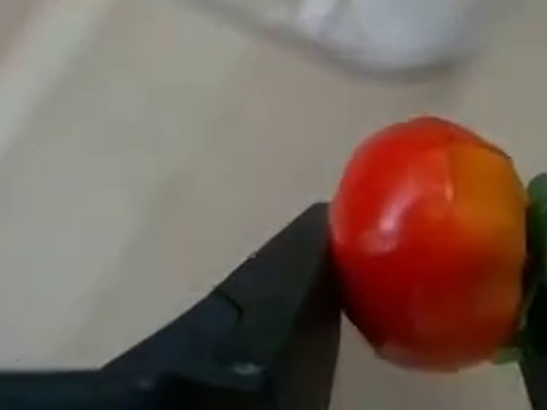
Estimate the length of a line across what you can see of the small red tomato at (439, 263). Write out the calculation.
Actual size ≈ 3.0 cm
Endpoints: (409, 367), (478, 136)
Apparent size = √((478 − 409)² + (367 − 136)²) = 241 px
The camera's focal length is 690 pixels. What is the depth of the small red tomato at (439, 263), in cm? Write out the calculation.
Depth = focal length × actual size / apparent size = 690 × 3.0 / 241 = 8.6 cm
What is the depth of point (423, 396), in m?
0.13
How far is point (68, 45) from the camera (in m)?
0.15
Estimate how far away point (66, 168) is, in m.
0.14
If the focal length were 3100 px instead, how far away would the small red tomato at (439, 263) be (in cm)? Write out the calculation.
Depth = focal length × actual size / apparent size = 3100 × 3.0 / 241 = 38.6 cm
